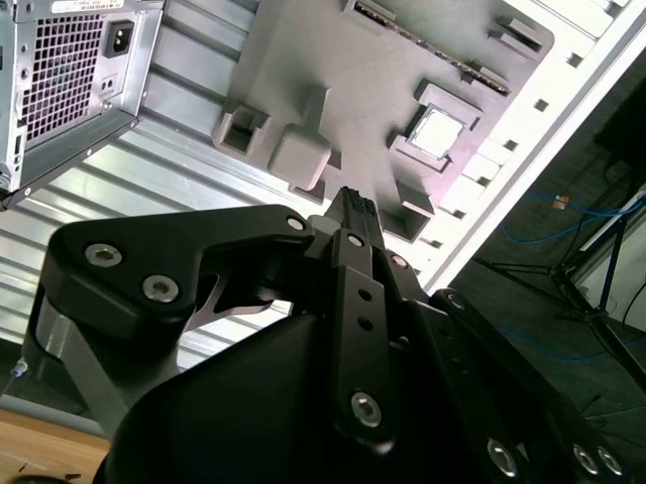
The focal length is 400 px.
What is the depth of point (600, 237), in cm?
110.1
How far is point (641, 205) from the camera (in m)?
1.032
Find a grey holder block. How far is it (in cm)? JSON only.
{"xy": [240, 130], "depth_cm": 34.3}
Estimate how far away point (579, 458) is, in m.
0.079
